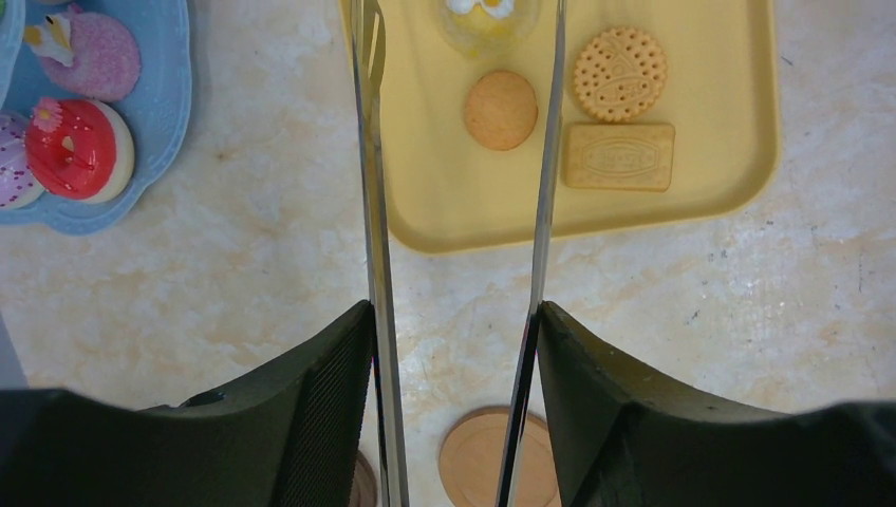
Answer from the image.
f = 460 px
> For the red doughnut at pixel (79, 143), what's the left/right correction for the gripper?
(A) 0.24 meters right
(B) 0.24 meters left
B
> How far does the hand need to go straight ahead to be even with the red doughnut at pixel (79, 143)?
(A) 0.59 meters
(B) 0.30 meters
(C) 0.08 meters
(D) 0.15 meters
D
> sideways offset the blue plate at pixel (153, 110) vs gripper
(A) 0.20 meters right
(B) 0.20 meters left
B
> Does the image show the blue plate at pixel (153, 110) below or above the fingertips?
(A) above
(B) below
A
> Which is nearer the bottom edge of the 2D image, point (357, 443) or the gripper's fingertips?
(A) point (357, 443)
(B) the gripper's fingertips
A
